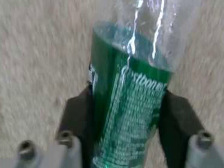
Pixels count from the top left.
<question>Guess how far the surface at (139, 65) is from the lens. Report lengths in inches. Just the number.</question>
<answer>4.0</answer>
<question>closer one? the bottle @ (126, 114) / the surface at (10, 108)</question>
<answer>bottle @ (126, 114)</answer>
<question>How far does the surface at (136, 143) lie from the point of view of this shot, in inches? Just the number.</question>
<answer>4.4</answer>
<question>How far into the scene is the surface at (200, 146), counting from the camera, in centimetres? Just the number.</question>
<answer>8.4</answer>
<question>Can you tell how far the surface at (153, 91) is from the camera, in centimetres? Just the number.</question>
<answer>10.7</answer>
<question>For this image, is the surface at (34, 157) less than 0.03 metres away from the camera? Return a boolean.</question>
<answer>false</answer>
